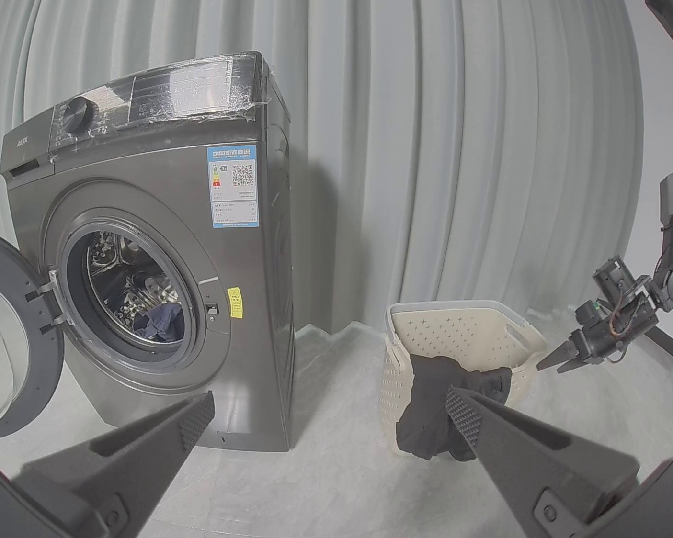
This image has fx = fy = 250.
> Find the distance between the drum seen at (149, 315) and the camera. Say it as you would aloud.
Forty-seven centimetres.
> how far away is pixel (520, 184) from the camera in this shot
Say it as you would aloud.
Ninety centimetres.
> checking depth order, pixel (276, 410) or pixel (173, 184) nearer the camera?
Pixel (173, 184).
> Say the depth of pixel (499, 91). Say it as you would aloud.
Seventy-four centimetres.
> Depth ordering question: pixel (212, 63) in front of pixel (143, 300) relative to the camera?
Yes.
> the depth at pixel (115, 411)? Say it as you would aloud.
Forty-seven centimetres.
